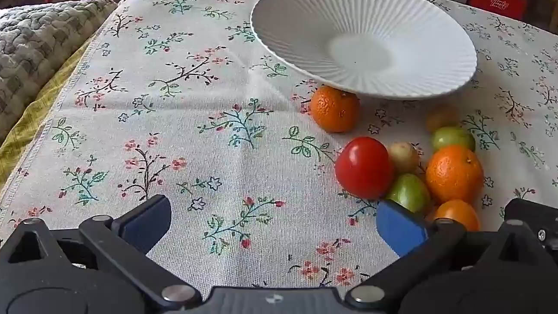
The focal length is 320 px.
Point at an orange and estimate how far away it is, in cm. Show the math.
Pixel: (335, 110)
Edge pixels: (310, 103), (358, 118)
Size in the image = √((358 − 310)² + (118 − 103)²) = 50 px
Physical size ≈ 3.6 cm
Depth = focal length × physical size / size in the image = 320 × 3.6 / 50 = 23.0 cm
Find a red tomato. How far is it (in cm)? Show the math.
Pixel: (363, 168)
Edge pixels: (350, 192), (382, 144)
Size in the image = √((382 − 350)² + (192 − 144)²) = 58 px
Physical size ≈ 3.5 cm
Depth = focal length × physical size / size in the image = 320 × 3.5 / 58 = 19.3 cm
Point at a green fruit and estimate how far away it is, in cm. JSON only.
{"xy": [409, 192], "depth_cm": 17.7}
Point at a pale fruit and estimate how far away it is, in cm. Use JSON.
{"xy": [404, 155], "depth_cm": 19.5}
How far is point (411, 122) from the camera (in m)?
0.243
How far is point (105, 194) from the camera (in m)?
0.194
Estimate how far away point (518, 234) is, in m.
0.073
